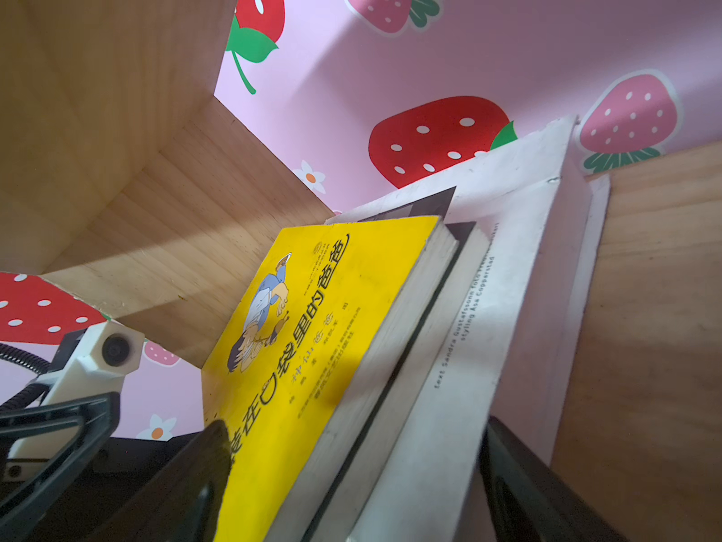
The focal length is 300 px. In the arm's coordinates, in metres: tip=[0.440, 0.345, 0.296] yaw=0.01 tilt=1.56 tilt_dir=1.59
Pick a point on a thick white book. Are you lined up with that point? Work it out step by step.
Thick white book: at (479, 305)
Going straight down, the gripper lands at: (372, 453)
Gap right in the image ≈ 0.051 m
Gap up in the image ≈ 0.027 m
Image right, in the arm's axes = (cos(yaw), sin(yaw)) = (cos(0.01), sin(0.01)) = (1.000, 0.010)
Image up, in the arm's axes = (-sin(yaw), cos(yaw)) = (-0.010, 1.000)
Move = gap right * image right + gap up * image up = 0.051 * (1.000, 0.010) + 0.027 * (-0.010, 1.000) = (0.051, 0.028) m
Goal = tip + move = (0.440, 0.345) + (0.051, 0.028) = (0.491, 0.373) m
Length of the move = sqrt(0.051^2 + 0.028^2) = 0.058 m
Lined up (within 0.02 m)? 0.058 >= 0.02, so no
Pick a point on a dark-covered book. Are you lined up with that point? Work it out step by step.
Dark-covered book: at (463, 231)
Going straight down, the gripper lands at: (372, 453)
Gap right in the image ≈ 0.062 m
Gap up in the image ≈ 0.055 m
Image right, in the arm's axes = (cos(yaw), sin(yaw)) = (cos(0.01), sin(0.01)) = (1.000, 0.010)
Image up, in the arm's axes = (-sin(yaw), cos(yaw)) = (-0.010, 1.000)
Move = gap right * image right + gap up * image up = 0.062 * (1.000, 0.010) + 0.055 * (-0.010, 1.000) = (0.061, 0.056) m
Goal = tip + move = (0.440, 0.345) + (0.061, 0.056) = (0.501, 0.401) m
Length of the move = sqrt(0.061^2 + 0.056^2) = 0.083 m
Lined up (within 0.02 m)? 0.083 >= 0.02, so no
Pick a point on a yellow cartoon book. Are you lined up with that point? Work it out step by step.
Yellow cartoon book: at (300, 329)
Going straight down, the gripper lands at: (372, 453)
Gap right in the image ≈ -0.031 m
Gap up in the image ≈ 0.069 m
Image right, in the arm's axes = (cos(yaw), sin(yaw)) = (cos(0.01), sin(0.01)) = (1.000, 0.010)
Image up, in the arm's axes = (-sin(yaw), cos(yaw)) = (-0.010, 1.000)
Move = gap right * image right + gap up * image up = -0.031 * (1.000, 0.010) + 0.069 * (-0.010, 1.000) = (-0.032, 0.069) m
Goal = tip + move = (0.440, 0.345) + (-0.032, 0.069) = (0.408, 0.414) m
Length of the move = sqrt((-0.032)^2 + 0.069^2) = 0.076 m
Lined up (within 0.02 m)? 0.076 >= 0.02, so no
